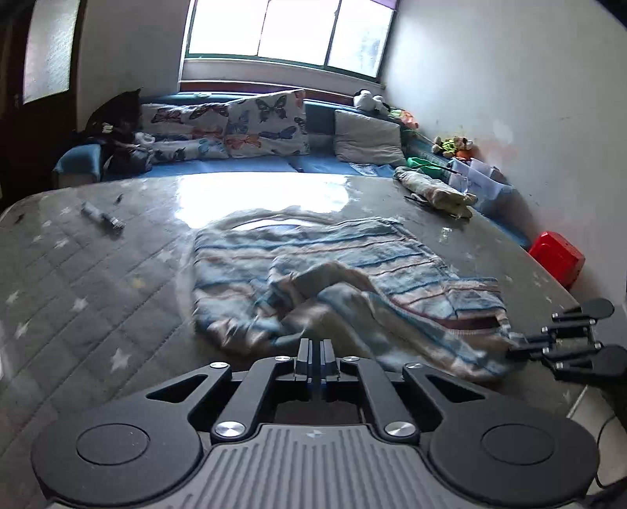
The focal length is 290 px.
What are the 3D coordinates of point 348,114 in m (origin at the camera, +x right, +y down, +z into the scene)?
(0.250, -1.217, 1.969)

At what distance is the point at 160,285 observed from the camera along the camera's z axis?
0.30 metres

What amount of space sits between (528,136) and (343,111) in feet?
4.56

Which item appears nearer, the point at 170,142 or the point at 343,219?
the point at 343,219

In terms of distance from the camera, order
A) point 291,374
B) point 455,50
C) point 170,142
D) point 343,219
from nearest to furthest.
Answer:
1. point 291,374
2. point 343,219
3. point 170,142
4. point 455,50

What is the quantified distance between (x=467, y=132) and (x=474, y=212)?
5.598 ft

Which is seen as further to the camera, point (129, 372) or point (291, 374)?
point (129, 372)

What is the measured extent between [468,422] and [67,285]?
39.7cm

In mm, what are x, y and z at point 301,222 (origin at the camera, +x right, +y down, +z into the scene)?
(-23, -86, 471)

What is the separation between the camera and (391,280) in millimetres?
388

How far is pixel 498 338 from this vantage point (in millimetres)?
293

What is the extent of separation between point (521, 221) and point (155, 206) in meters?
2.10

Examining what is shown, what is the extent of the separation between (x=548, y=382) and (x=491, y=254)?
32.2 cm

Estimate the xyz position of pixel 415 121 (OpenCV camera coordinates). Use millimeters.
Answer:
(930, -1414, 2312)

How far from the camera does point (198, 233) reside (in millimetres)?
373

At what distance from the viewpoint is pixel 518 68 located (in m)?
1.30

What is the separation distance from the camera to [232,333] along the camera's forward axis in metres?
0.25

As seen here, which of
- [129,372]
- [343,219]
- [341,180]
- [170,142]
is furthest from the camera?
[170,142]

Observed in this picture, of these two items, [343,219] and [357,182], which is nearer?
[343,219]

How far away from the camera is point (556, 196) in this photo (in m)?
1.34

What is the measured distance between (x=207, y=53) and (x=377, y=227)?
2.64 m

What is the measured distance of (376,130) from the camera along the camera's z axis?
2055 millimetres

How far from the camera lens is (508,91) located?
4.767 feet
